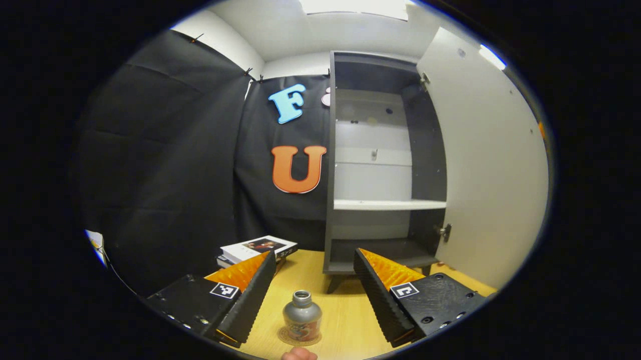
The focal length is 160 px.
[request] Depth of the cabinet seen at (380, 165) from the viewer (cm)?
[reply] Approximately 64 centimetres.
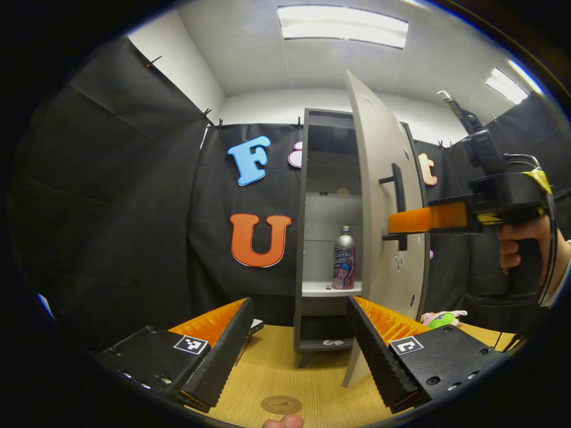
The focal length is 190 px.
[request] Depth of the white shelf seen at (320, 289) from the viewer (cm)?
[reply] Approximately 47 centimetres.
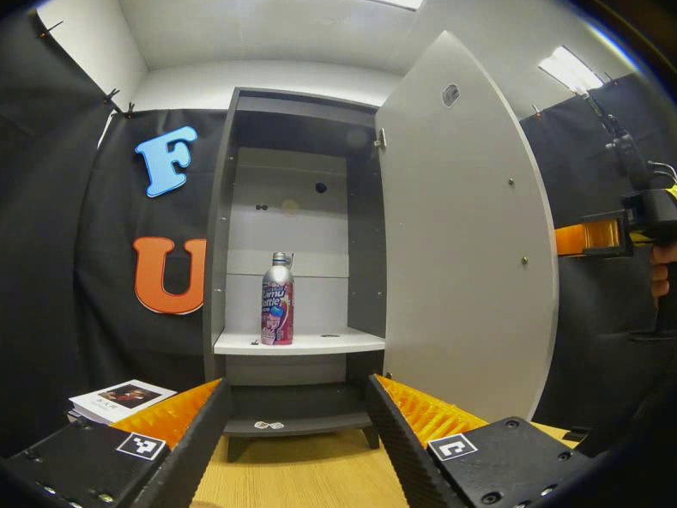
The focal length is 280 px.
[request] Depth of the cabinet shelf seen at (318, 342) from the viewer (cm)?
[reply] Approximately 54 centimetres.
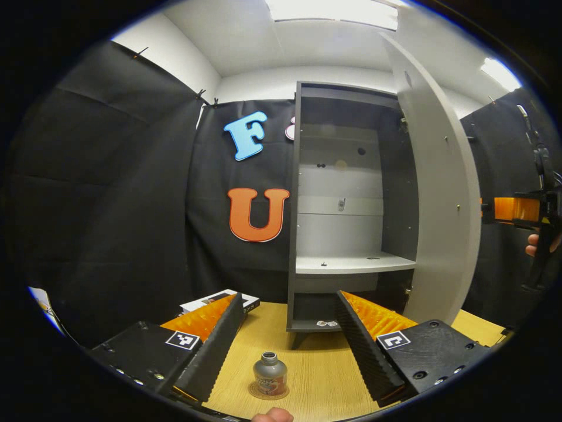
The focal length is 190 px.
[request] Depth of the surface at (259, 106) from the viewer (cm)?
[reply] Approximately 110 centimetres.
